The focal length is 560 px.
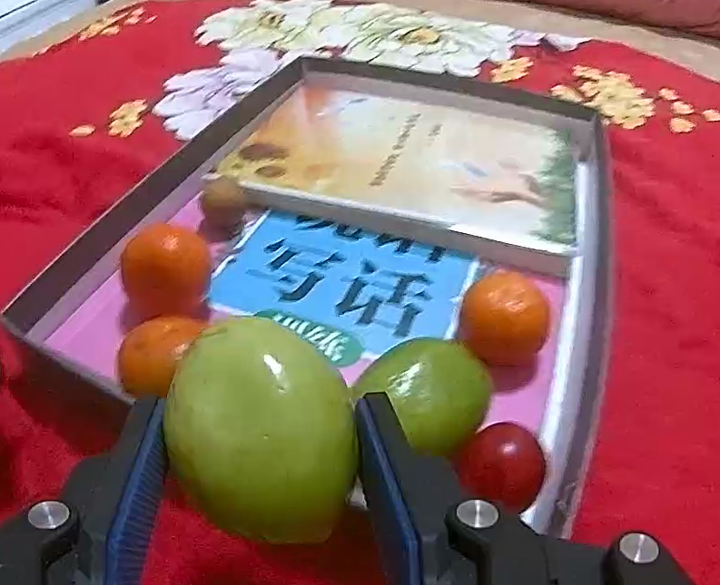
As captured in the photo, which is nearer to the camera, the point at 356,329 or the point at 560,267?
the point at 356,329

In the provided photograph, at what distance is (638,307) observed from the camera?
242mm

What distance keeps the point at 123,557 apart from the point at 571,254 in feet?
0.770

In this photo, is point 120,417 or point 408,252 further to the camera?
point 408,252

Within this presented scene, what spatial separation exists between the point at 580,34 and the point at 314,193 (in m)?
0.440

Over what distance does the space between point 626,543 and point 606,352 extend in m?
0.127

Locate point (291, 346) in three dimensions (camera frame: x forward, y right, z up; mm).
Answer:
(104, -13, -10)

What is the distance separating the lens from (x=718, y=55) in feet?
1.719

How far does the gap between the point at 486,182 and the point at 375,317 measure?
115 mm

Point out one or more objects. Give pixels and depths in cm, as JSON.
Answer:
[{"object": "big green fruit", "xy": [260, 427], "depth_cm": 9.3}, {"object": "small tomato", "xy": [504, 463], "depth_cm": 16.0}, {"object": "small brown fruit", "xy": [222, 201], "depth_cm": 27.1}]

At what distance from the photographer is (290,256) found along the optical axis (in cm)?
26.7

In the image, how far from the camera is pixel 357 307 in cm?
24.3

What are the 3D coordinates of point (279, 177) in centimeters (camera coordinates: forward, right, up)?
(29.7, -4.3, 6.3)

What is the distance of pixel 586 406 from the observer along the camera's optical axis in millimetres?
182

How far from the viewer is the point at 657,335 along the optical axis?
0.229 meters

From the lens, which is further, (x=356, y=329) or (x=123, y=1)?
(x=123, y=1)

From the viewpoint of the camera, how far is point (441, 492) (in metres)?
0.084

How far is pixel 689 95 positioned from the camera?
382mm
